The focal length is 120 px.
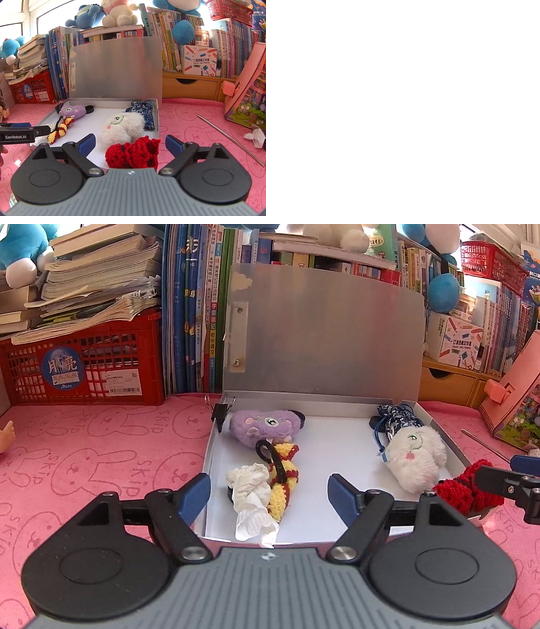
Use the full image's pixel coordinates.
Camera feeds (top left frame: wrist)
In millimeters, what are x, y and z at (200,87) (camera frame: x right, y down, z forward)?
(228, -59, 363)

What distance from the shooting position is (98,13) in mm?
377

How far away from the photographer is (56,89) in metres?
0.432

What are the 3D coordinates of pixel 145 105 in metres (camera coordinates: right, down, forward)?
(0.037, 0.001, 0.324)

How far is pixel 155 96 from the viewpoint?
35.6cm

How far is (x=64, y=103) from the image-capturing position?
1.229 ft

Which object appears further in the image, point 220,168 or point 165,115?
point 165,115

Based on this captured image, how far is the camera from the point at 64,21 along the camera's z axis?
19.99 inches

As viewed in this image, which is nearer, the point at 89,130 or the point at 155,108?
the point at 89,130

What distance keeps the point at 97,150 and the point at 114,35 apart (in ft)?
1.160

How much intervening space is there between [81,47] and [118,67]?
0.523 ft

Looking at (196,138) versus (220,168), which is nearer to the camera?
(220,168)

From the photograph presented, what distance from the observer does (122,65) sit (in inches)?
14.12

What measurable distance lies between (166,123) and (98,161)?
18.6 cm

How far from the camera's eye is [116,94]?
37.9 cm

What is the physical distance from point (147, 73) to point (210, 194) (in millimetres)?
340

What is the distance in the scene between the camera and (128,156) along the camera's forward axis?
0.537ft
